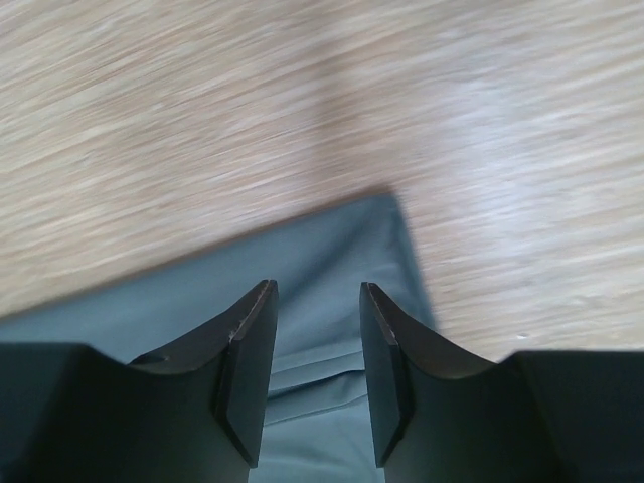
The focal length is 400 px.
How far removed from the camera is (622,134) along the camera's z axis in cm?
17.5

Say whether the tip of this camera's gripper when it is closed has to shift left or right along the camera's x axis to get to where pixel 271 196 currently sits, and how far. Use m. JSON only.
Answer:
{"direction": "left", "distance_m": 0.025}

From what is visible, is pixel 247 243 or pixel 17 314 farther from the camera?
pixel 17 314

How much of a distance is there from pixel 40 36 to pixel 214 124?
94 millimetres

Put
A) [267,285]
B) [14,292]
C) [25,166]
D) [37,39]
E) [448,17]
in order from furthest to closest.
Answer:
[14,292] > [25,166] > [37,39] > [448,17] > [267,285]

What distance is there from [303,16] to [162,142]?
0.094 m

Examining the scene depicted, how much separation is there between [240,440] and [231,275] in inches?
5.92

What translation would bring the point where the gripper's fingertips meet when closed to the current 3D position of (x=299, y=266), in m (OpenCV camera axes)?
(-0.011, -0.004, 0.073)

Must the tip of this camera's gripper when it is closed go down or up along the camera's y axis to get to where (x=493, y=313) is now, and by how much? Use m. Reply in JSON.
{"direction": "down", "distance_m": 0.022}

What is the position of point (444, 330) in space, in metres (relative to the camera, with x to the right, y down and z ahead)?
(0.070, 0.052, 0.227)

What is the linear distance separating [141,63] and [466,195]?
0.563ft

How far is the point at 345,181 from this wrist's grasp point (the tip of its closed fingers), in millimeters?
71

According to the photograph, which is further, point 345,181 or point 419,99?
point 345,181

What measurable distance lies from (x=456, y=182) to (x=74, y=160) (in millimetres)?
204

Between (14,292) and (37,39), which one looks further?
(14,292)

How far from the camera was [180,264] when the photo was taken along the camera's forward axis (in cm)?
23.3

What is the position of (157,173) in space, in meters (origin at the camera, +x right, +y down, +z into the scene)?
(-0.089, -0.036, 0.211)

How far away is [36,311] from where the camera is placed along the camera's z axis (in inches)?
10.39

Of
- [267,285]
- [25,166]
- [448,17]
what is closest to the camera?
[267,285]

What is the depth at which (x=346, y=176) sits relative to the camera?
19.9 centimetres

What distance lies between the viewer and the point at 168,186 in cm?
21.4

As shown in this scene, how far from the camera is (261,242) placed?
0.219m

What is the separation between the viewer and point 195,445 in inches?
2.52

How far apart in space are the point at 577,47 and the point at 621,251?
101 mm

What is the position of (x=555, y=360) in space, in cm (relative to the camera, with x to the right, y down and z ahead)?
(2.1, 1.1, 3.4)

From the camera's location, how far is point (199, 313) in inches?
9.69

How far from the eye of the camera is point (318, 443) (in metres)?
0.279
